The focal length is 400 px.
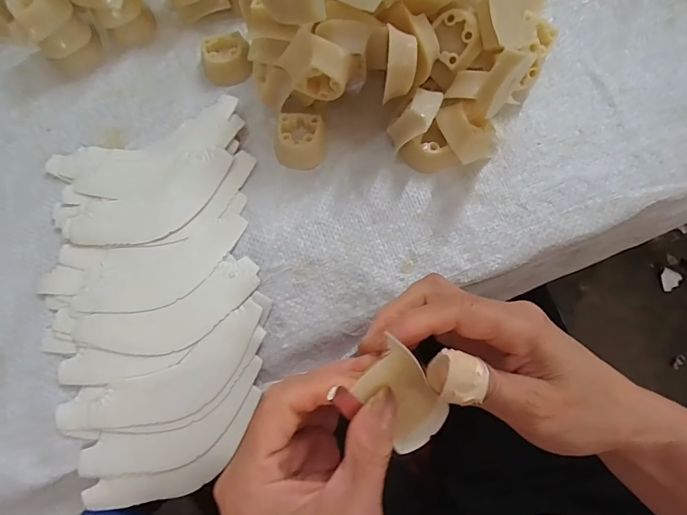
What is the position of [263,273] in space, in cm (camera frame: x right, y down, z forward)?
(-5.4, 1.1, 26.8)

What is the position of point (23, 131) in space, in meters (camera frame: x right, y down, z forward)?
(-0.242, -0.096, 0.303)

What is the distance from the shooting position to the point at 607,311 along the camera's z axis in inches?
36.93

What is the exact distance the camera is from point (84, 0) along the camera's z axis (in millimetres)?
304

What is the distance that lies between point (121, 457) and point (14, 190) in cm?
20.3

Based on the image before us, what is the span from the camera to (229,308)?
0.257 metres

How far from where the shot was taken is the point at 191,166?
0.928 ft

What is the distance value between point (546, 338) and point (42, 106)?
384mm

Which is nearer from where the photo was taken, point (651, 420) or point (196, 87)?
point (651, 420)

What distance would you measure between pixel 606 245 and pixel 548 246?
0.263ft

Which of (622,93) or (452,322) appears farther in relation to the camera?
(622,93)

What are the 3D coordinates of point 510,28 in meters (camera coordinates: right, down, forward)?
(0.115, -0.158, 0.275)

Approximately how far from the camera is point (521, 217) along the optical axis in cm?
27.8

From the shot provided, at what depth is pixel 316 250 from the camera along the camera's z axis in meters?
0.274

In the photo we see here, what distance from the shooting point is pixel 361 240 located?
0.275 metres

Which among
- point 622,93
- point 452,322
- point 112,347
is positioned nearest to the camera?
point 452,322

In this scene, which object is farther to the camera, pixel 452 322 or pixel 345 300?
pixel 345 300

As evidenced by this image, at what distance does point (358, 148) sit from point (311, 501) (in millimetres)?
225

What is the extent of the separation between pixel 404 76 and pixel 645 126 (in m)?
0.191

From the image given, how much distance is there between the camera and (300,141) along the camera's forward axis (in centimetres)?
28.1

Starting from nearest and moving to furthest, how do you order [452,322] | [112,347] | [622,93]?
1. [452,322]
2. [112,347]
3. [622,93]

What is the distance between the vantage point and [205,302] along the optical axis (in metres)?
0.256

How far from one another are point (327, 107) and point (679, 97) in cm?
26.1
